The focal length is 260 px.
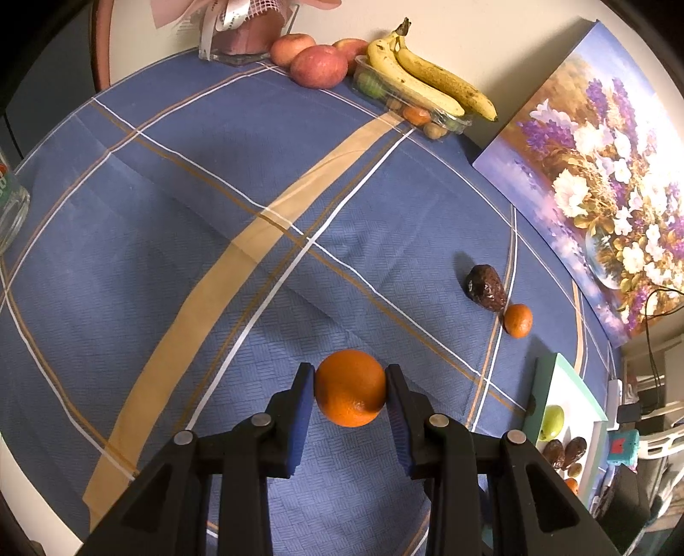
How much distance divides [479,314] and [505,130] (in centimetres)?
27.2

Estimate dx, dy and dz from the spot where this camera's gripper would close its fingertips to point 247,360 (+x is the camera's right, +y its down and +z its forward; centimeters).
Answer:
(-6.0, 0.1, 1.8)

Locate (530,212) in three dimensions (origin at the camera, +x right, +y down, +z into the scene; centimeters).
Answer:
(29.3, -14.0, 32.5)

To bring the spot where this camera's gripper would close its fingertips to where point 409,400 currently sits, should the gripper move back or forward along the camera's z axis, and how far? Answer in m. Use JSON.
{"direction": "back", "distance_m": 0.042}

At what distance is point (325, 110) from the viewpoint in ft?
0.821

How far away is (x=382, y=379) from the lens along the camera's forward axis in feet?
0.362

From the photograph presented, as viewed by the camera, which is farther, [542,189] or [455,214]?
[542,189]

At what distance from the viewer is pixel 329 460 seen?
0.145 m

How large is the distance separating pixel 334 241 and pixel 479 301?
0.456 feet

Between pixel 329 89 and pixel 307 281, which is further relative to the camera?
pixel 329 89

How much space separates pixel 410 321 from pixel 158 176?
240mm

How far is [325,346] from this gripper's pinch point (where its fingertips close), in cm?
4.0

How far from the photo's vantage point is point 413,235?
0.225m

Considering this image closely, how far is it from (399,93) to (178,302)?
1.153ft

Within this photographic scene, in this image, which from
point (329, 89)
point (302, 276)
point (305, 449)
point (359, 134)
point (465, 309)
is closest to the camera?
point (305, 449)

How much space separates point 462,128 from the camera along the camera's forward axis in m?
0.285

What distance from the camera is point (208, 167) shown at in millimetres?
178

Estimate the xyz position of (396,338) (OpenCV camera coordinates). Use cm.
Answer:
(3.7, 2.8, 18.8)

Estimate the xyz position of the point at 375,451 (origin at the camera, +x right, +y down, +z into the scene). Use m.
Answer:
(0.020, 0.102, 0.157)

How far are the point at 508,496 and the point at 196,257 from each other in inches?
7.83

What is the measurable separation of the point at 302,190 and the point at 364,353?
0.149 metres

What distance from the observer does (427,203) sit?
0.248 meters

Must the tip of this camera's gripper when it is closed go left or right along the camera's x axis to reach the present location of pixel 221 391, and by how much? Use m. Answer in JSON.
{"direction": "left", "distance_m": 0.074}

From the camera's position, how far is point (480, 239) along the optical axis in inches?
10.27

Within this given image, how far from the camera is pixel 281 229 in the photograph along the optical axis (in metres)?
0.183

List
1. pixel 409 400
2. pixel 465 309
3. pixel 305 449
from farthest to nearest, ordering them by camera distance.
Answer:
pixel 465 309 > pixel 305 449 > pixel 409 400

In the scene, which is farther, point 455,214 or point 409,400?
point 455,214
